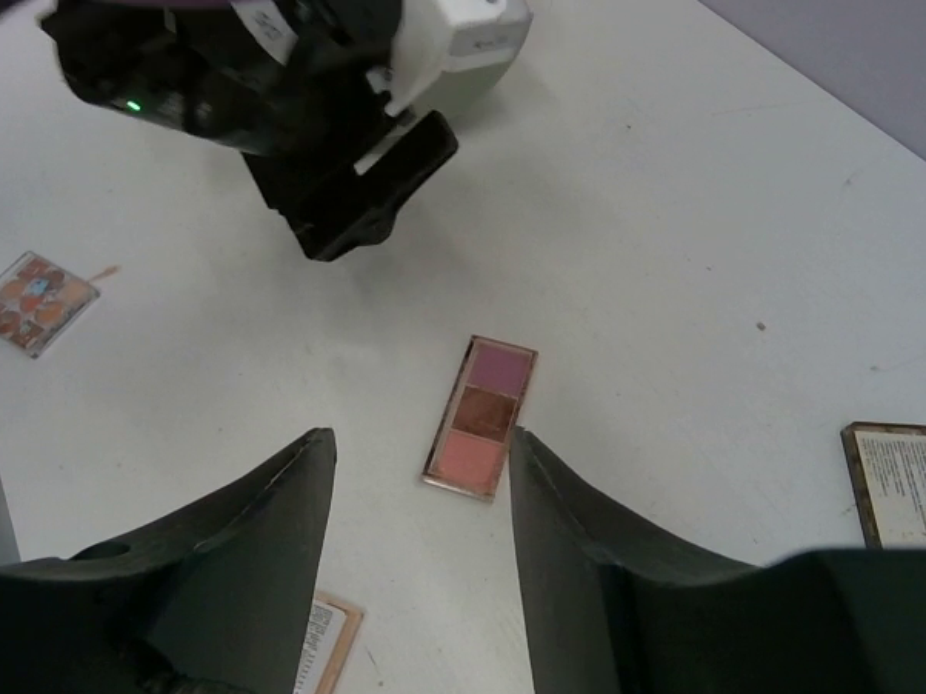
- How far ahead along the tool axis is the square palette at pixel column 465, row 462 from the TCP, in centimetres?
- approx. 11.1 centimetres
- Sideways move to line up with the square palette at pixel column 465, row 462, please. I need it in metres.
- right 0.017 metres
